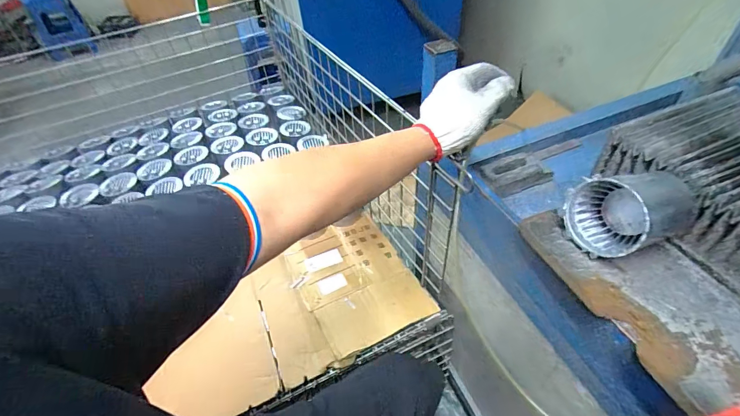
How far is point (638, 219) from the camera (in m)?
0.41
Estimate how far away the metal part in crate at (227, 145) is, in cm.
100.3
